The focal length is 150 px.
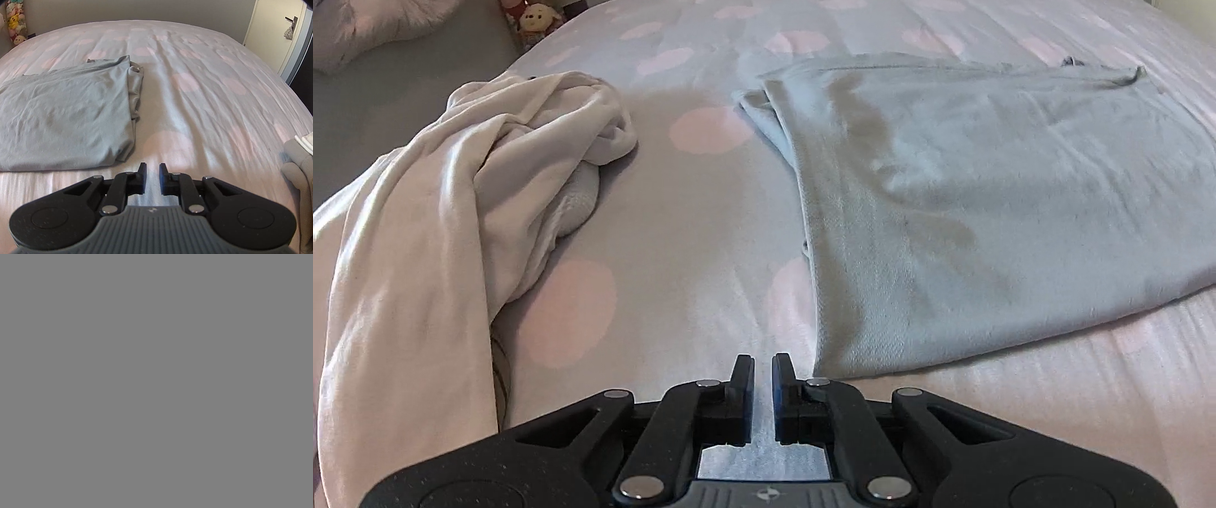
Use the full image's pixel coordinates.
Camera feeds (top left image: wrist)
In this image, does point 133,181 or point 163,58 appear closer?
point 133,181

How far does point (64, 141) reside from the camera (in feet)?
0.619

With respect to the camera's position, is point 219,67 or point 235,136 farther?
point 219,67

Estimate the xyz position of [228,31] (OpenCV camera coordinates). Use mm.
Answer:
(1011, -1332, 1562)

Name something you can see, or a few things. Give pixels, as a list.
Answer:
- door (278, 30)

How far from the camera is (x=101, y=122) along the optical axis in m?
0.213

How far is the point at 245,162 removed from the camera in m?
0.203

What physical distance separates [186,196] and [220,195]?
0.018m

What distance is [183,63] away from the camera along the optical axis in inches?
14.85

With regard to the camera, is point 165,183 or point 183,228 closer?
point 183,228

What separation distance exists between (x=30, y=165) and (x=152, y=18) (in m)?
1.832

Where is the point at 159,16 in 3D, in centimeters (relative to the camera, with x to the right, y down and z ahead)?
(3.6, -130.3, 138.3)

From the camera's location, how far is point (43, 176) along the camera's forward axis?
15.0 centimetres

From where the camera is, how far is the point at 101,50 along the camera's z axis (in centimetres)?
40.1

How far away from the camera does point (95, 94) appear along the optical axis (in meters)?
0.244

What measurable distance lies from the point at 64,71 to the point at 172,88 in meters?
0.278

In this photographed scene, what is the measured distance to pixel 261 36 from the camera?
4.261ft

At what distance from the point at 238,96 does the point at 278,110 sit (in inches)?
6.09
